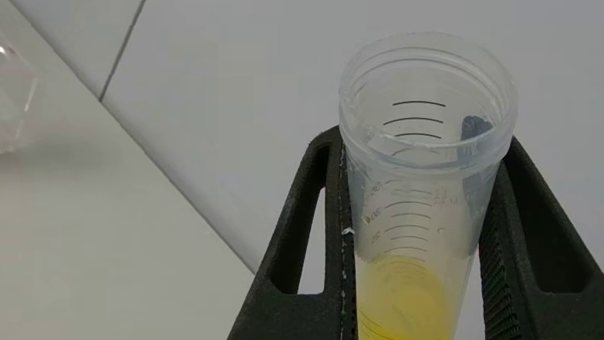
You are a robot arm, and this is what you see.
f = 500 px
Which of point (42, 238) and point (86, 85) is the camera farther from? Point (86, 85)
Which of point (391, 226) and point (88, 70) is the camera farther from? Point (88, 70)
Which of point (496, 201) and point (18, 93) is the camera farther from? Point (18, 93)
